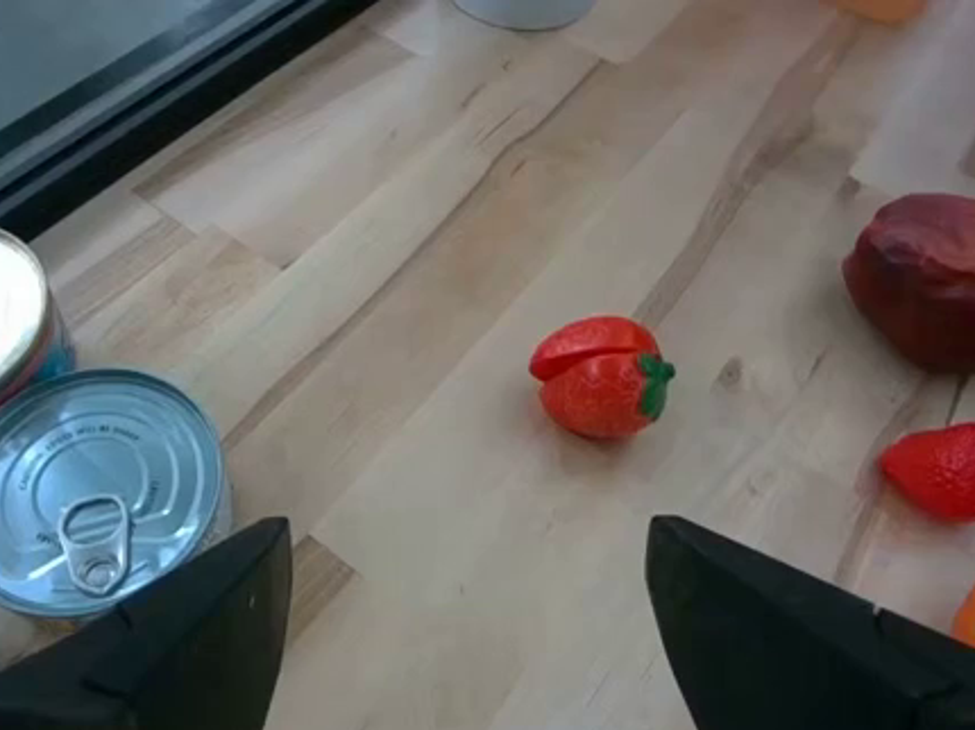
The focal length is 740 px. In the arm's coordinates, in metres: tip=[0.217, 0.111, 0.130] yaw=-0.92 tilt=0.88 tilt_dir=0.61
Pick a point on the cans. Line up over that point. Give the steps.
Cans: pixel (85, 490)
Going straight down, the gripper lands at: (420, 706)
Gap right in the image ≈ -0.108 m
Gap up in the image ≈ 0.058 m
Image right, in the arm's axes = (cos(yaw), sin(yaw)) = (cos(-0.92), sin(-0.92)) = (0.606, -0.796)
Image up, in the arm's axes = (-sin(yaw), cos(yaw)) = (0.796, 0.606)
Move = gap right · image right + gap up · image up = -0.108 · (0.606, -0.796) + 0.058 · (0.796, 0.606) = (-0.019, 0.121) m
Goal = tip + move = (0.217, 0.111) + (-0.019, 0.121) = (0.198, 0.232) m
Distance to move = √((-0.019)² + 0.121²) = 0.122 m
Lined up before the move (within 0.02 m)? 0.122 ≥ 0.02, so no
